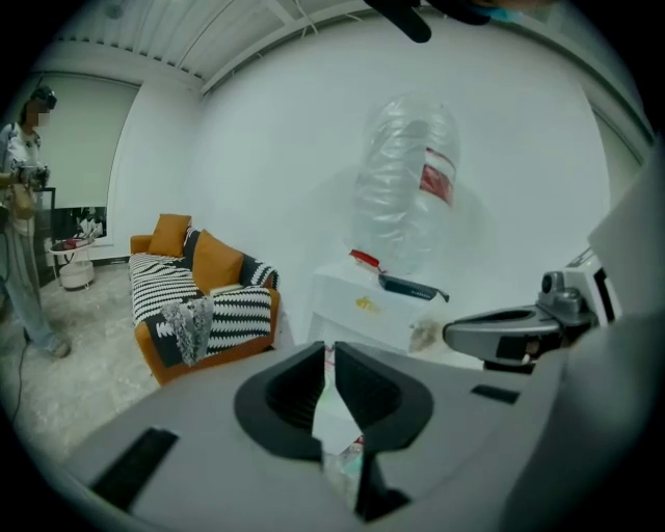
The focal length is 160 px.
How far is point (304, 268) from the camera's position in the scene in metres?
0.767

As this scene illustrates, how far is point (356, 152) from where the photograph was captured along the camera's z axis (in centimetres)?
59.3

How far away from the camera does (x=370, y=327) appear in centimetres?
30.9

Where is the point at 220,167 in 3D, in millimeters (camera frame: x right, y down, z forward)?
(-965, -854, 1056)

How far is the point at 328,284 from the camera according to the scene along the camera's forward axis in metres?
0.341

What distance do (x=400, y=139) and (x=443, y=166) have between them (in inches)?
4.29

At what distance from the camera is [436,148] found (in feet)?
0.826

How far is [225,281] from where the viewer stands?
772 millimetres

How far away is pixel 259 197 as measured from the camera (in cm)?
86.2

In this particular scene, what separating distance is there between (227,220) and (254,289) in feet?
2.258

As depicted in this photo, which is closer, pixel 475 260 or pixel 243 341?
pixel 475 260

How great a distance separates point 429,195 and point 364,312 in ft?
0.911

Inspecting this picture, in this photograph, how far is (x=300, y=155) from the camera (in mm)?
713

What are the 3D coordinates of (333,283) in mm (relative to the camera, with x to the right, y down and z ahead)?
(2, 37, 336)

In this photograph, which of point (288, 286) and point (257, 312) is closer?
point (257, 312)

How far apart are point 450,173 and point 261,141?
1109 millimetres

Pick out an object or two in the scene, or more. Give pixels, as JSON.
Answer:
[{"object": "water bottle", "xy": [406, 187]}]

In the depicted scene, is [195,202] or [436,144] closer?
[436,144]
